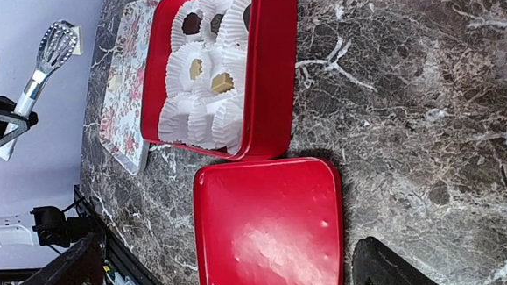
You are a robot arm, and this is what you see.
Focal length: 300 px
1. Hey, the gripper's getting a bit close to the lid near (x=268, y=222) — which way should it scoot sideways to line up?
right
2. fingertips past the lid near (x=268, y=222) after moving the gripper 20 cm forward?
yep
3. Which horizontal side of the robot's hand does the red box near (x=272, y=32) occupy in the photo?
right
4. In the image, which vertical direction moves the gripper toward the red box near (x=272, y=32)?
up
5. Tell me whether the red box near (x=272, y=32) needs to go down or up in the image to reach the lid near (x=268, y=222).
down
